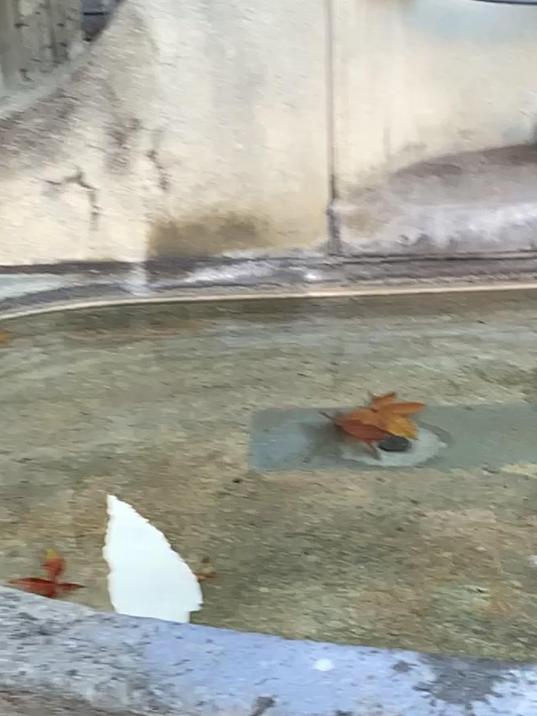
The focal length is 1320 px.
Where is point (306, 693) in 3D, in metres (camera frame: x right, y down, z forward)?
(0.04, 0.33, 1.28)

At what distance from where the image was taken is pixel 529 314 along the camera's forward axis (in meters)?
2.57

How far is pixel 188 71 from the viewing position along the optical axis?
2.38m

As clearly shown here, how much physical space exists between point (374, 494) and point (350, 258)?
21.8 inches

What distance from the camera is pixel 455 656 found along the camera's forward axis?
2235 millimetres

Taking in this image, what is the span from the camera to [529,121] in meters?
2.53

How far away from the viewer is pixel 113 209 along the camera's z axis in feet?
8.12

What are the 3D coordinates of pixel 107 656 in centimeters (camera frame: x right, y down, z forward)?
(-17, 31, 136)

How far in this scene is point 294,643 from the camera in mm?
1374

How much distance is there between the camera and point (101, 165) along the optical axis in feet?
8.03

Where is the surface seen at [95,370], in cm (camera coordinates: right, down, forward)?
(-33, 2, 251)

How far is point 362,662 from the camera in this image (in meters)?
1.33

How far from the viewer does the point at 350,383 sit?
2.58 meters
